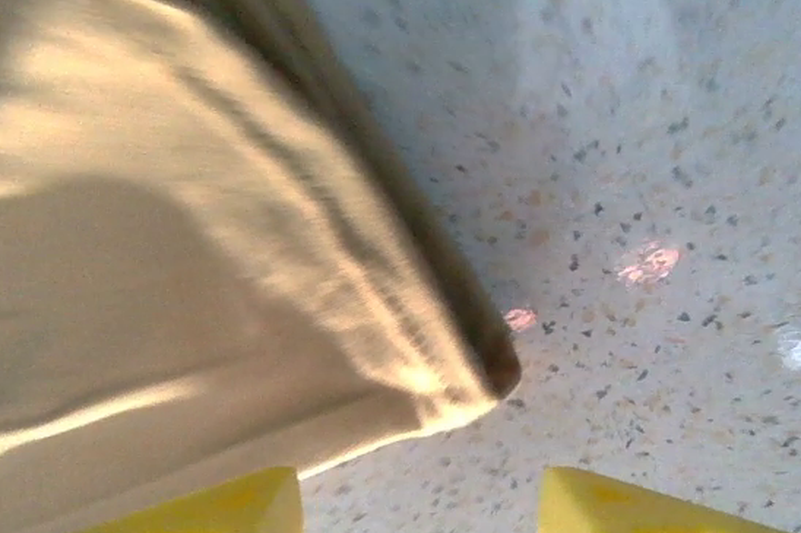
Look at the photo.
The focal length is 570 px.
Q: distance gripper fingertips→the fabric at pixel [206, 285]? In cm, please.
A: It measures 7.0 cm.
